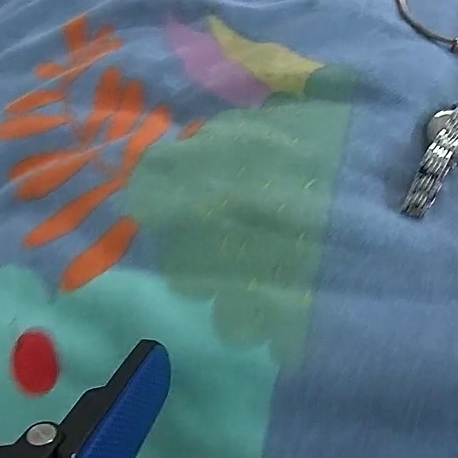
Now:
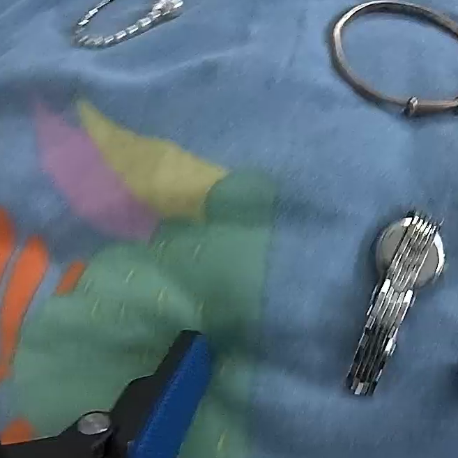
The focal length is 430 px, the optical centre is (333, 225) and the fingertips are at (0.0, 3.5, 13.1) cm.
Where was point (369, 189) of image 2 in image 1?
[424, 88]
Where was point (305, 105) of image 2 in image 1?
[379, 33]
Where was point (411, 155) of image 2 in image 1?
[455, 72]
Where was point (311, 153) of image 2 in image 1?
[383, 60]
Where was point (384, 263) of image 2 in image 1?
[433, 134]
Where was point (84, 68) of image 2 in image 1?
out of view
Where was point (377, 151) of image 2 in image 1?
[430, 67]
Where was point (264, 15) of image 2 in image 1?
out of view
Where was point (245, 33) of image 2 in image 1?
out of view
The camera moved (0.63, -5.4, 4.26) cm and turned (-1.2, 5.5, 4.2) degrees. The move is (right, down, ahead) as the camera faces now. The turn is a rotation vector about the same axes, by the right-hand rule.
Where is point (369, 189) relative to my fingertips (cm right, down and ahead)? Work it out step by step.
Match in image 1: (424, 88)
Lens distortion: too large to triangulate
Depth by eye ≈ 13.6 cm
Right of the camera = (x - centre x) * depth / focal length = (369 - 333) * 13.6 / 430 = 1.1 cm
Down from the camera = (y - centre y) * depth / focal length = (189 - 225) * 13.6 / 430 = -1.1 cm
From the fingertips = (right, down, depth) - fingertips = (1.1, -1.1, 13.6) - (0.0, 3.5, 13.1) = (1.1, -4.6, 0.5) cm
If I closed now, would that point be between the fingertips? no
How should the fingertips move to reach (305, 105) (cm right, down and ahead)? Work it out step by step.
Match in image 1: (379, 33)
Lens distortion: too large to triangulate
Depth by eye ≈ 14.7 cm
Right of the camera = (x - centre x) * depth / focal length = (305 - 333) * 14.7 / 430 = -1.0 cm
Down from the camera = (y - centre y) * depth / focal length = (105 - 225) * 14.7 / 430 = -4.1 cm
From the fingertips = (right, down, depth) - fingertips = (-1.0, -4.1, 14.7) - (0.0, 3.5, 13.1) = (-1.0, -7.6, 1.6) cm
If I closed now, would that point be between the fingertips? no
